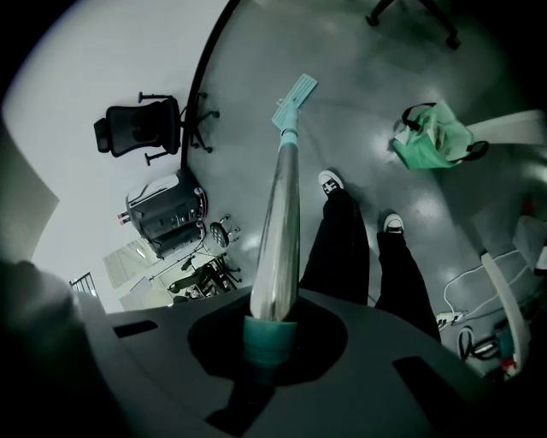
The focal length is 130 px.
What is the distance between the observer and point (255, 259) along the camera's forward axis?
1.598 metres

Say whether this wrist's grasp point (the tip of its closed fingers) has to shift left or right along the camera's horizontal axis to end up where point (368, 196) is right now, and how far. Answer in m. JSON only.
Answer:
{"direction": "right", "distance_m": 0.509}

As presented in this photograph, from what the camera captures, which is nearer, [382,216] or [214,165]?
[382,216]

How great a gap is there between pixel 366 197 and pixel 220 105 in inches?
55.29

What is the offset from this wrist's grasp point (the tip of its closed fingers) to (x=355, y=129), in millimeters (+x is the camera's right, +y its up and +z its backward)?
(406, 493, -392)

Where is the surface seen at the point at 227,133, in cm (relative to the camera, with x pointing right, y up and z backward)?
(-41.9, 77.7, -101.6)

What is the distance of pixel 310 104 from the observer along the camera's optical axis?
1.840 feet

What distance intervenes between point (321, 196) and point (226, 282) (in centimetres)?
242.0

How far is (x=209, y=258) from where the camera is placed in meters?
2.539

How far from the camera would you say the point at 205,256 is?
8.266 feet

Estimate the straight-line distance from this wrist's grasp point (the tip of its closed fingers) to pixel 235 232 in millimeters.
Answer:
1486

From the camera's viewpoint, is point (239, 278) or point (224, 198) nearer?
point (224, 198)

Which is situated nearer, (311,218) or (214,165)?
(311,218)

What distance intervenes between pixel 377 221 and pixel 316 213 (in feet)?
1.210

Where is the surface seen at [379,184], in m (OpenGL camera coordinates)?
(0.530, 0.176, -0.535)

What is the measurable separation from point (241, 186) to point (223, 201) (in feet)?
1.441

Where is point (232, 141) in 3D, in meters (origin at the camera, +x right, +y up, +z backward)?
(-0.373, 0.694, -1.025)

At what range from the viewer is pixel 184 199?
5.034 feet

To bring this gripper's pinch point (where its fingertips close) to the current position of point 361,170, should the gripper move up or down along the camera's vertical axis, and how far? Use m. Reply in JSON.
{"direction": "up", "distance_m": 0.301}

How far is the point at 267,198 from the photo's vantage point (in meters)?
1.037

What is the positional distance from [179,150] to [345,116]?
213.4 cm

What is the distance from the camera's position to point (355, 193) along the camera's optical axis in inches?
24.71

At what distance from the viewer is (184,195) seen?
61.23 inches

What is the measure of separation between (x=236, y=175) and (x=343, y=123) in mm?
960

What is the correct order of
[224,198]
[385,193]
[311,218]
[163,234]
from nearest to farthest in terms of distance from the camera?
[385,193]
[311,218]
[224,198]
[163,234]

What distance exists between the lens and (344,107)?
0.474m

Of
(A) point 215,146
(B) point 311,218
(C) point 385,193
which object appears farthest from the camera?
(A) point 215,146
